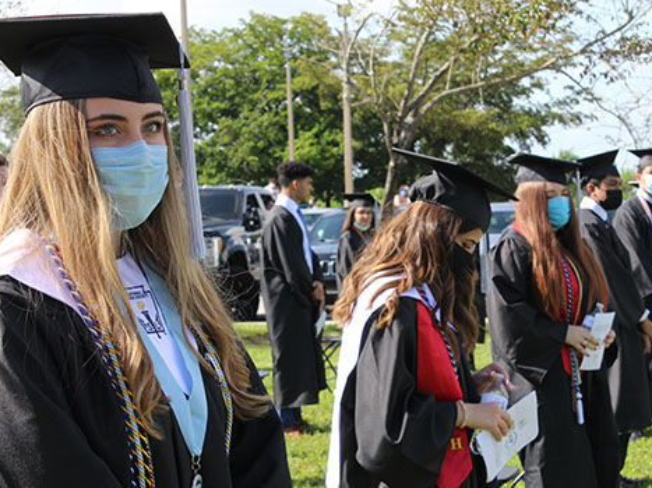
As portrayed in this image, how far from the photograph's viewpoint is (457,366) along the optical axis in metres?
2.85

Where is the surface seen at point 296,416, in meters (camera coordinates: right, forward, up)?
(-0.25, 6.93, -1.48)

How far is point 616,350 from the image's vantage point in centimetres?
448

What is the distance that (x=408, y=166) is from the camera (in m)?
30.3

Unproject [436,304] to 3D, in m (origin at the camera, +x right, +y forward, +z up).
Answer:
(0.39, 2.83, -0.22)

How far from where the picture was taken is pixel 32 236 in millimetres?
1524

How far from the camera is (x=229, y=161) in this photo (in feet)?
124

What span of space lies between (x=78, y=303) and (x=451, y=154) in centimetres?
3185

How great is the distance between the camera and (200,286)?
1.86 metres

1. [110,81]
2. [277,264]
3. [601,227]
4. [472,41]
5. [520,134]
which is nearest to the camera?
[110,81]

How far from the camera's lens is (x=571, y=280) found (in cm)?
411

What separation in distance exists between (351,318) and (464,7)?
10.4m

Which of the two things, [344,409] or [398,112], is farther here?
[398,112]

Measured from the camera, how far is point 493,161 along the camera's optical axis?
3477cm

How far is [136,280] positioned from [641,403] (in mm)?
4384

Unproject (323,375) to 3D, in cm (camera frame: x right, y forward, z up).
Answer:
(-2, 734, -120)

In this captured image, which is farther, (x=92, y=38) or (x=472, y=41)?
(x=472, y=41)

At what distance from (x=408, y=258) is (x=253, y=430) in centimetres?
124

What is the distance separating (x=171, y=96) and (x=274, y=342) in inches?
995

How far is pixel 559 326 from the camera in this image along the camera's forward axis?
396cm

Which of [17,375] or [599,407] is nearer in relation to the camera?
[17,375]

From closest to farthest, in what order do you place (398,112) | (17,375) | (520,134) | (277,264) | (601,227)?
(17,375) < (601,227) < (277,264) < (398,112) < (520,134)

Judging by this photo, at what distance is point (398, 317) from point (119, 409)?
4.57 ft
